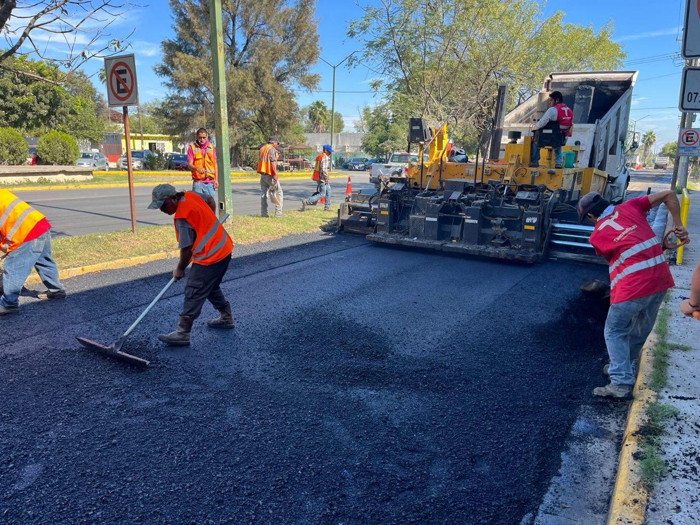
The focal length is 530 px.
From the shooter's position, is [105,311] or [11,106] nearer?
[105,311]

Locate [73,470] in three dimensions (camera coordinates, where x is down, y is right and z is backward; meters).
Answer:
(1.13, -1.50, -2.88)

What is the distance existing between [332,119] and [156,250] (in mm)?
28911

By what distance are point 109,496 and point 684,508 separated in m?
2.78

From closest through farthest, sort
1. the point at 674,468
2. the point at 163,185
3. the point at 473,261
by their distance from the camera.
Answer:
the point at 674,468, the point at 163,185, the point at 473,261

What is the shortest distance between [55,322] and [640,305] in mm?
4999

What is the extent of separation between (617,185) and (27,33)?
11793 millimetres

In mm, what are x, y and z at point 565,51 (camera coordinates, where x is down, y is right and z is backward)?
(-11789, 12033, -29703)

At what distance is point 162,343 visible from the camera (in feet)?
15.2

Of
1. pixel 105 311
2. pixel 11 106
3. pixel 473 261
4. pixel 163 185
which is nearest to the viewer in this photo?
pixel 163 185

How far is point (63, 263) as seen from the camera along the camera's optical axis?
683 cm

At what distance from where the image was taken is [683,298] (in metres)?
5.86

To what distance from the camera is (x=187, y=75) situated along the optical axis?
33.3m

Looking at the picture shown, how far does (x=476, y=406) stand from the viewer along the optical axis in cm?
368

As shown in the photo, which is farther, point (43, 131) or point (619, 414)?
point (43, 131)

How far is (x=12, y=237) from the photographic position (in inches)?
202

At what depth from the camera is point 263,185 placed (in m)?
11.1

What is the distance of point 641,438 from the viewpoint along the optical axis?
3059 mm

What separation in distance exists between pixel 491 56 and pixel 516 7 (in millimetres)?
2569

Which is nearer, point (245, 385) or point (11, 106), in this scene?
point (245, 385)

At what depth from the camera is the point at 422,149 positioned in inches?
376

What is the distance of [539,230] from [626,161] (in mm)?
7455

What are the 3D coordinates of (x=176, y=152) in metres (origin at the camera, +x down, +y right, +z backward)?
(-13.19, -20.72, -63.75)
